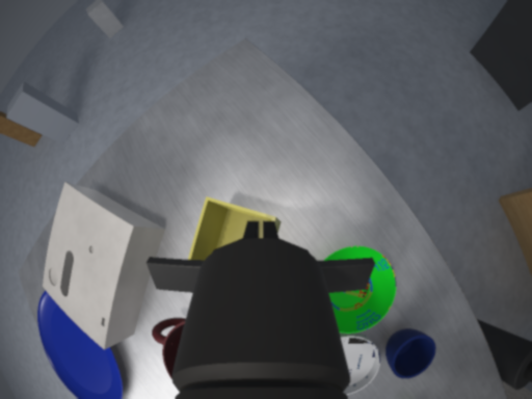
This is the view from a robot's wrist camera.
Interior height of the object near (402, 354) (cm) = 4.2
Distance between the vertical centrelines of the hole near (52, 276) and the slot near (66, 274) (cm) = 4.0
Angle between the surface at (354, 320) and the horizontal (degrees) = 62
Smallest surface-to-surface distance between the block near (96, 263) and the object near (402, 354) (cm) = 29.5
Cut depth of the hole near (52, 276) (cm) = 0.3
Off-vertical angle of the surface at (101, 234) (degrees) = 90
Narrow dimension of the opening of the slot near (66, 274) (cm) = 2.0
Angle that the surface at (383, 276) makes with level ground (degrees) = 62
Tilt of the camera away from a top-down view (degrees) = 12
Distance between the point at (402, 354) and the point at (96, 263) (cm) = 37.7
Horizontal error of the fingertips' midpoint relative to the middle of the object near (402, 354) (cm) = 21.1
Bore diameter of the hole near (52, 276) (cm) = 2.6
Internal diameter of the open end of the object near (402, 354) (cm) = 4.8
